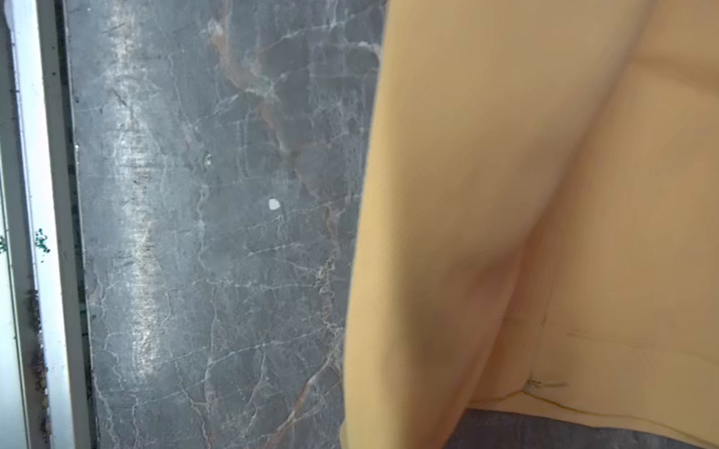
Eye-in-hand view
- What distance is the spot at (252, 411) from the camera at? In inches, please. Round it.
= 7
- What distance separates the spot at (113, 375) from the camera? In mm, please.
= 177
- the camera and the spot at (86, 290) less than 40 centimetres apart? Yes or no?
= Yes.
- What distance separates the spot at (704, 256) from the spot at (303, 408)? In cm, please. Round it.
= 21
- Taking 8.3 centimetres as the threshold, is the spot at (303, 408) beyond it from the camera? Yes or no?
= Yes.
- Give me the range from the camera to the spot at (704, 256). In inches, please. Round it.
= 8
